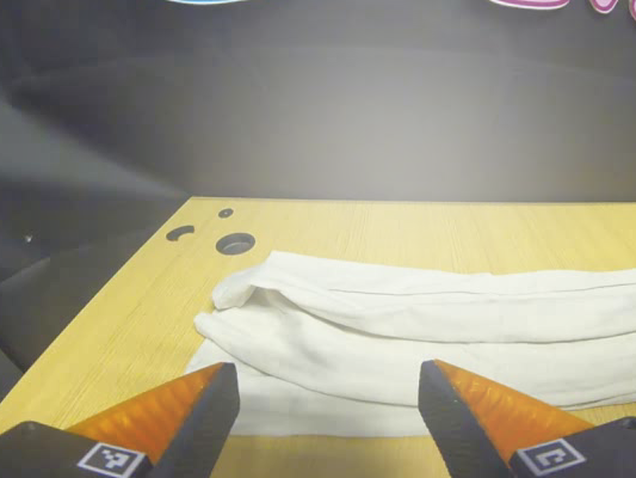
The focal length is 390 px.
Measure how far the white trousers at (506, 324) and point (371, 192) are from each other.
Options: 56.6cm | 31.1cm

31.1cm

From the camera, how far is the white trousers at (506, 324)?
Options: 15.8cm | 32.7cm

32.7cm

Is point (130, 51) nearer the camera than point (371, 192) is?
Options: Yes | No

Yes

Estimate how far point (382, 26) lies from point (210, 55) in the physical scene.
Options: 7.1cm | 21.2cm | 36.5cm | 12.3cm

21.2cm

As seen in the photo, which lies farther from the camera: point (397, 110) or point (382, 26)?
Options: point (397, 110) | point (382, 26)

point (397, 110)

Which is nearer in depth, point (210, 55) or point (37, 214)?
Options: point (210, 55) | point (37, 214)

point (210, 55)

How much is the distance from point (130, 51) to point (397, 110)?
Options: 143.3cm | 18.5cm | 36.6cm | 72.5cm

36.6cm

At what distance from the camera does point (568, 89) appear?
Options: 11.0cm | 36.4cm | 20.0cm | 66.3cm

36.4cm

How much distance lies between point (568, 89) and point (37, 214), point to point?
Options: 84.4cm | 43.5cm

84.4cm

